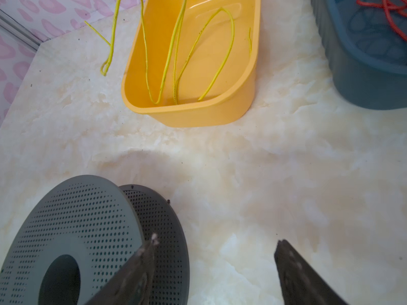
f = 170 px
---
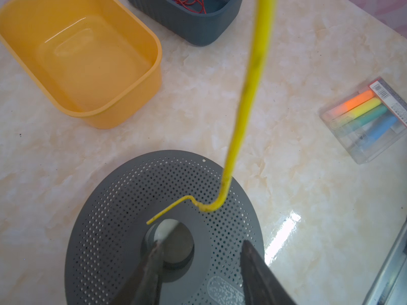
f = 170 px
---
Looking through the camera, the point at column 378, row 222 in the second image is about 26 centimeters away.
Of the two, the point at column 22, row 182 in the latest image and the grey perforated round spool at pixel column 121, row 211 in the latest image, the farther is the point at column 22, row 182 in the latest image.
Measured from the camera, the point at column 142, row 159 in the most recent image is 20 centimeters away.
